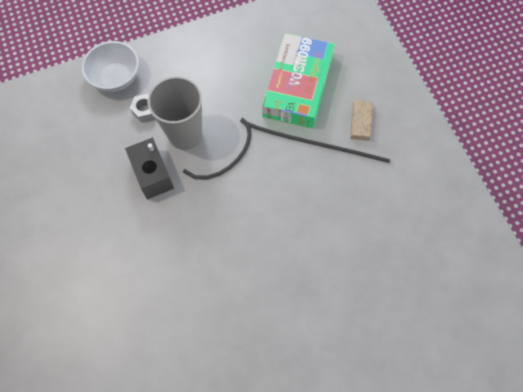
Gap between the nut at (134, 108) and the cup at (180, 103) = 0.03 metres
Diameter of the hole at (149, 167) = 0.02 metres
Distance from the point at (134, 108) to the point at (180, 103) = 0.08 metres
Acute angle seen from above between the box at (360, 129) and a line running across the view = 83°
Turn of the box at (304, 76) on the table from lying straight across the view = 75°
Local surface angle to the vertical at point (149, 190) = 0°
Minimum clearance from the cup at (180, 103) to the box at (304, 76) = 0.10 metres
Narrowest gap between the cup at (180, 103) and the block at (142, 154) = 0.02 metres
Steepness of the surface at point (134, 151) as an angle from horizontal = 0°
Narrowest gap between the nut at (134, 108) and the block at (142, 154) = 0.06 metres
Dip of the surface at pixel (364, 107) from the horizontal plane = 0°
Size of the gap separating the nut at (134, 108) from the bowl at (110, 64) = 0.02 metres
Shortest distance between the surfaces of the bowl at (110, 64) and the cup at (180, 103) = 0.09 metres
